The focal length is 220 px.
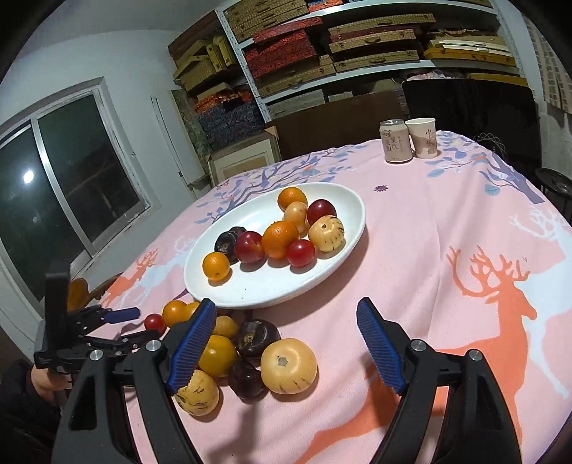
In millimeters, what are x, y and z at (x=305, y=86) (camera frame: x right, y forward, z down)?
(112, 1123, -988)

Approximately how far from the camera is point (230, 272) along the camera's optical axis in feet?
0.94

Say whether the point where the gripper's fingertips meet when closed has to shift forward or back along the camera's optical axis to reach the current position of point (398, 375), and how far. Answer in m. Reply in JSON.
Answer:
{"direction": "back", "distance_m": 0.069}

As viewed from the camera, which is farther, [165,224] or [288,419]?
[165,224]

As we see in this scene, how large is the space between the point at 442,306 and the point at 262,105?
5.126 feet

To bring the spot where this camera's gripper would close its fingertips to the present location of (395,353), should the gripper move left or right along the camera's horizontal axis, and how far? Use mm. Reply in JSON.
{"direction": "right", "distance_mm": 40}

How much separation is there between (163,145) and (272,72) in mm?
935

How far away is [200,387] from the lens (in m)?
0.13

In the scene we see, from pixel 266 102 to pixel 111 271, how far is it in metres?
1.49

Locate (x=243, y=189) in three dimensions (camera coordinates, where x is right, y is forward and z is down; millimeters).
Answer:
(-121, 588, -148)

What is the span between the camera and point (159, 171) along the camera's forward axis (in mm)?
1333

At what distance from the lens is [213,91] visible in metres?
1.41

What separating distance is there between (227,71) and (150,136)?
0.78 meters

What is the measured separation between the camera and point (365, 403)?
0.11m

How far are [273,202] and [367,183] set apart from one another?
176 millimetres

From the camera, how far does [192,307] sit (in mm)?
214

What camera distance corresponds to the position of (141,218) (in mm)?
1243

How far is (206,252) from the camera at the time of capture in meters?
0.33

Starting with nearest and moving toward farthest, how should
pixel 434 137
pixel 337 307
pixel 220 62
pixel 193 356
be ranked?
pixel 193 356
pixel 337 307
pixel 434 137
pixel 220 62

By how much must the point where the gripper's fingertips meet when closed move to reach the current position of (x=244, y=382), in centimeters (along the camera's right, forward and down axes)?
(-3.3, 0.9, 6.7)

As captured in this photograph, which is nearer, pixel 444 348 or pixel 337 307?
pixel 444 348

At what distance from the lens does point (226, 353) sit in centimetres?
15.9

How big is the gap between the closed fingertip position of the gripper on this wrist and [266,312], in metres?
0.10

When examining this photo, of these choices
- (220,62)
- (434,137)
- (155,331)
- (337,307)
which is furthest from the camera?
(220,62)

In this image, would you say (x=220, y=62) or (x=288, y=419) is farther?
(x=220, y=62)

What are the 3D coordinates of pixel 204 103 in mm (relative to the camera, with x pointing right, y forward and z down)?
(-688, 1466, -1165)

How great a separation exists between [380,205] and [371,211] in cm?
2.1
